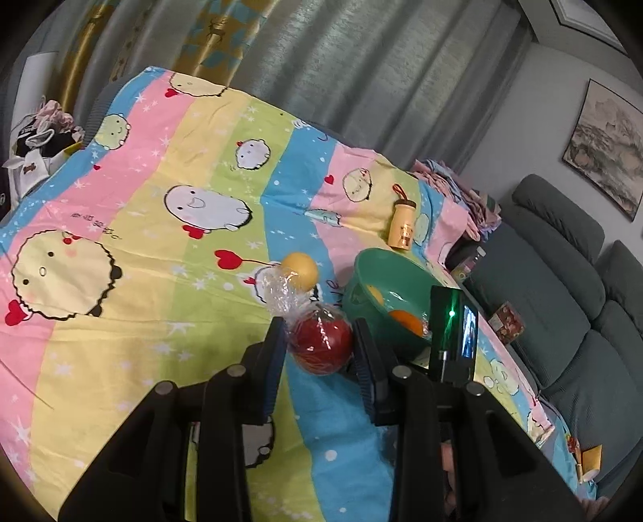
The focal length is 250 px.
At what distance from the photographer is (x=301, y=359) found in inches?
4.33

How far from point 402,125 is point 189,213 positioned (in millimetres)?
1126

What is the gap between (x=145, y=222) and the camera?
0.283 meters

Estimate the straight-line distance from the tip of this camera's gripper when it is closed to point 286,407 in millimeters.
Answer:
125

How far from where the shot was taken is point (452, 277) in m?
0.837

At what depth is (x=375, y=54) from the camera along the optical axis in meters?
0.759

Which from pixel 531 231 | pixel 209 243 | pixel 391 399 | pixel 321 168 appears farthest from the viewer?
pixel 531 231

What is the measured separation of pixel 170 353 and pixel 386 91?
3.951ft

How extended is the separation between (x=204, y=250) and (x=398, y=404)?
313 mm

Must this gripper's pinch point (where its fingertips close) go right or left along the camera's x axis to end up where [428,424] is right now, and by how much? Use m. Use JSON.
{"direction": "right", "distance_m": 0.029}

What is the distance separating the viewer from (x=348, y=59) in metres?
0.741

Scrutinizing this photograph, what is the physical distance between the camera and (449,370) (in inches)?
5.85

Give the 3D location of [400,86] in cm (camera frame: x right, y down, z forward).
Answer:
(36.2, -81.7, 89.2)

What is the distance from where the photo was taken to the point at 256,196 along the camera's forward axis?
1.759ft

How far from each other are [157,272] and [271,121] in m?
0.430

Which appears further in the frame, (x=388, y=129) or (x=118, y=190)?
(x=388, y=129)

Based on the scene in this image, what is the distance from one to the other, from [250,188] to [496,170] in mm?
1449

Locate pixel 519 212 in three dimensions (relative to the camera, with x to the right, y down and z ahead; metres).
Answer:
(0.954, -0.242, 0.893)

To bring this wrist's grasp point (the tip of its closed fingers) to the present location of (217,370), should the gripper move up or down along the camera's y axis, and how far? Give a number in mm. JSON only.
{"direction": "down", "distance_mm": 64}

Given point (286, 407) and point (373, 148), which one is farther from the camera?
point (373, 148)

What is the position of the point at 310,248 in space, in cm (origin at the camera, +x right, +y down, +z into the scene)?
(-2.3, -2.6, 45.1)

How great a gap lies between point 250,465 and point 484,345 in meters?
0.587

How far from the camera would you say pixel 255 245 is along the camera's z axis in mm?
380

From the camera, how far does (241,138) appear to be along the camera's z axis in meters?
0.469

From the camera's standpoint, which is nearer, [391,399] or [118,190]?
[391,399]

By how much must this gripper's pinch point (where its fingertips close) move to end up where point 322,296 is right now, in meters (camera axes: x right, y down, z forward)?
(0.001, 0.015, 0.232)

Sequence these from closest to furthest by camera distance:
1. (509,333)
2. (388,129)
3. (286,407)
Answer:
(286,407) → (509,333) → (388,129)
